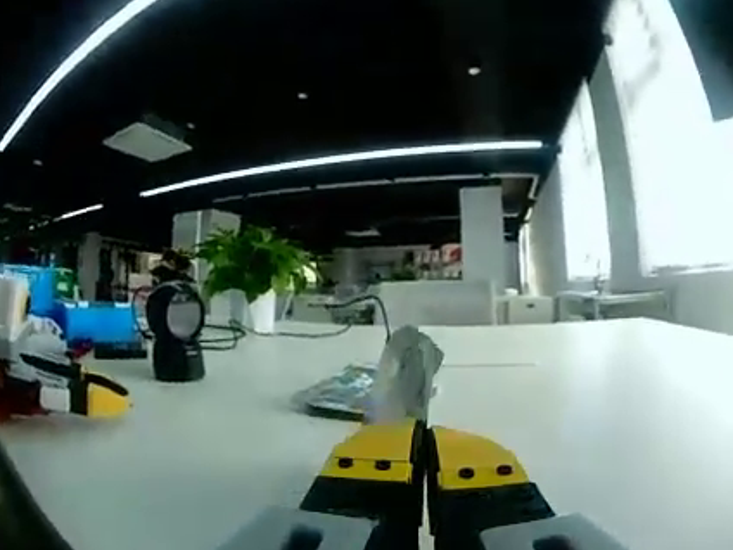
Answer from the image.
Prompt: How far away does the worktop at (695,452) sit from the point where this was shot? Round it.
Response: approximately 16 cm

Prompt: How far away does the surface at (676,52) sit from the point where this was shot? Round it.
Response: approximately 100 cm

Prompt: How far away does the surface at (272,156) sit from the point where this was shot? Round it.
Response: approximately 443 cm

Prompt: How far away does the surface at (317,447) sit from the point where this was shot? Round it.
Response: approximately 28 cm

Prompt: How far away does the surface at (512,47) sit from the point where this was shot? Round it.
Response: approximately 235 cm

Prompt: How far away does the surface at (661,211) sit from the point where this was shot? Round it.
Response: approximately 148 cm

